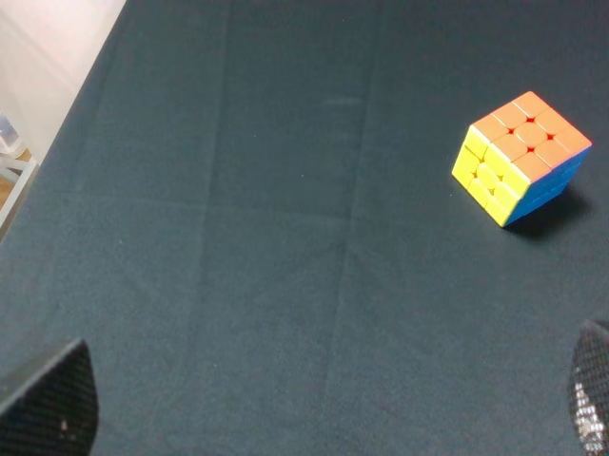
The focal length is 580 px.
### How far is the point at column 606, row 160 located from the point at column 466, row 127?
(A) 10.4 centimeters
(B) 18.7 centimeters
A

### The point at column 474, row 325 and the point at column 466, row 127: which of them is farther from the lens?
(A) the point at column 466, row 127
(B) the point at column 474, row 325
A

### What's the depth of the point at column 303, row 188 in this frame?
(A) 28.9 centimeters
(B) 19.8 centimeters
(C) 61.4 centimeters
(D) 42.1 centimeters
D

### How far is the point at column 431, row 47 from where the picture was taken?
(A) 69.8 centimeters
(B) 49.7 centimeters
B

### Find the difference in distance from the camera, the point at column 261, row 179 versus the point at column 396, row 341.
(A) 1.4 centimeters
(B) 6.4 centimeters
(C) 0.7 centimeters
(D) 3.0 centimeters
B

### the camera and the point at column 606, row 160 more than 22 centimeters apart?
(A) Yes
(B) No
A

